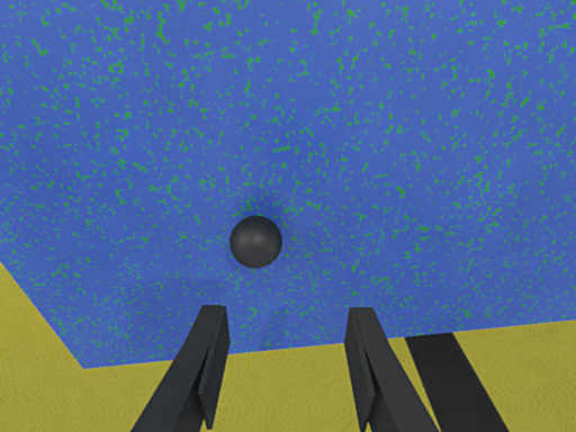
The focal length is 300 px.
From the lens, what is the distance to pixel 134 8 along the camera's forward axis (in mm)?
169

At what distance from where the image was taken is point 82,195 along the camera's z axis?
0.23 meters

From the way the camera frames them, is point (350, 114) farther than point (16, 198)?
No

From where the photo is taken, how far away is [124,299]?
0.28 meters

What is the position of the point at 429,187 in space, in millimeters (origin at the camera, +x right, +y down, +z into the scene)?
(103, -21, 218)

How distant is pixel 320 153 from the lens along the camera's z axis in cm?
20.8

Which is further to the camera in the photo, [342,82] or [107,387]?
[107,387]

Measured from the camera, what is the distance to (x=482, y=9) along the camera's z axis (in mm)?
167

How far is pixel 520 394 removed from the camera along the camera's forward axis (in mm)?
1371

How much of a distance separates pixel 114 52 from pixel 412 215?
22.8cm

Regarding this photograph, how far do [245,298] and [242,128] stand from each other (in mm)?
153

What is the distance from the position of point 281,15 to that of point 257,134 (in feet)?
0.23

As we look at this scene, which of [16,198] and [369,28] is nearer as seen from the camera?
[369,28]

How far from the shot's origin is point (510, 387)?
134.8 centimetres

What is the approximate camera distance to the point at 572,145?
202 mm

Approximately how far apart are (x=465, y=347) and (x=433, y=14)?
139.8 cm

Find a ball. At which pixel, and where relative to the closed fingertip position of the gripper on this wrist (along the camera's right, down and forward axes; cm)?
(255, 242), offset (-2.1, -3.0, 6.9)

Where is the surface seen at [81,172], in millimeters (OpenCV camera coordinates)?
(-150, -31, 217)
